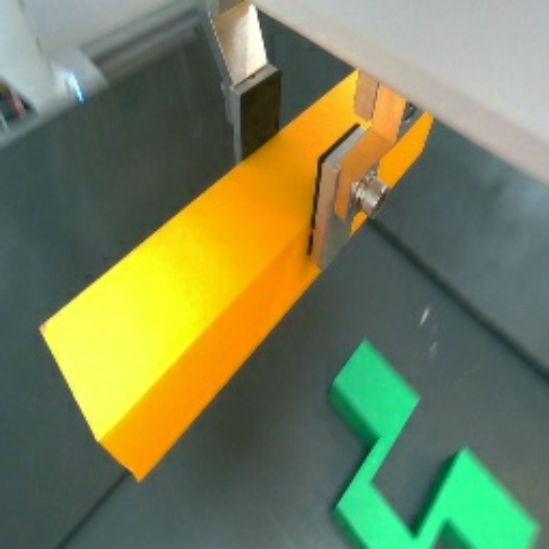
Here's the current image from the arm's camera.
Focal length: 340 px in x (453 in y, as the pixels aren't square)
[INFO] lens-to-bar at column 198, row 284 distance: 12.1 cm
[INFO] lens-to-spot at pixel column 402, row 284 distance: 37.7 cm
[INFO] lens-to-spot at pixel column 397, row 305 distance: 36.5 cm
